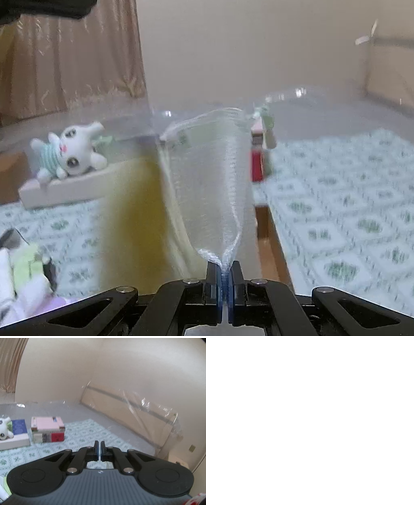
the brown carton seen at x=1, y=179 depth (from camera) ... 70.1 centimetres.
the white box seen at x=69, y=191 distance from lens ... 66.8 centimetres.
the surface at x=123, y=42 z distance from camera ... 200.4 centimetres.
